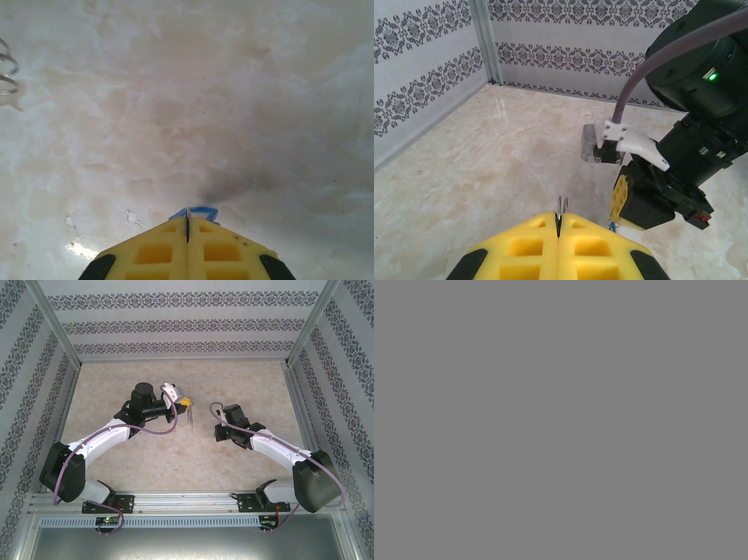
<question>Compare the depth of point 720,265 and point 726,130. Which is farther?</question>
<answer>point 720,265</answer>
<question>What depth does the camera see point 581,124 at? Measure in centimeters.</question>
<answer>54.9cm</answer>
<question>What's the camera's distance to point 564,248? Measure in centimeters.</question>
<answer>6.5cm</answer>
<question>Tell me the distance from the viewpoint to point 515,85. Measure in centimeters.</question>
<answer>80.9cm</answer>
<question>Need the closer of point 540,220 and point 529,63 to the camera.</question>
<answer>point 540,220</answer>
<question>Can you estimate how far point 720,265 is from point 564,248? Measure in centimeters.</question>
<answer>34.0cm</answer>
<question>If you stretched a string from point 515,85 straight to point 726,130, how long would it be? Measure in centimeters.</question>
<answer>71.1cm</answer>
